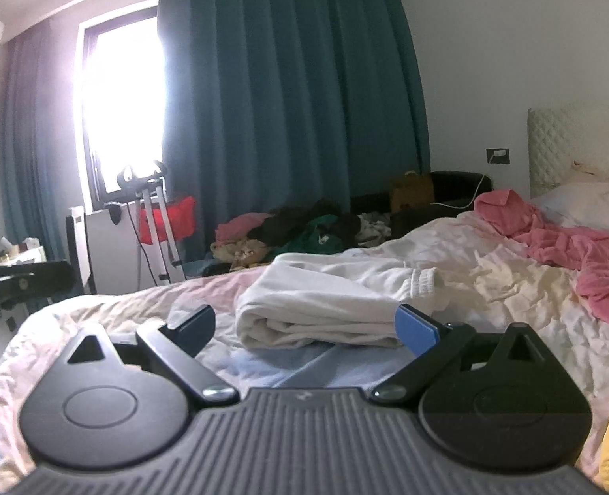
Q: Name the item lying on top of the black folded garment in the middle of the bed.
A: The folded garment there is white, not black.
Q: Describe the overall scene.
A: A black gripper is in the foreground, facing an unmade bed with a folded white garment and a crumpled pink cloth on it. Behind the bed are a bright window, long teal curtains and a pile of clothes with a plush toy. A pale tufted headboard and a wall outlet with a white cable plugged in are on the right.
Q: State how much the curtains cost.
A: Can't tell from the photo.
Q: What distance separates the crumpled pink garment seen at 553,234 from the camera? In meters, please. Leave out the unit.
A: 0.6
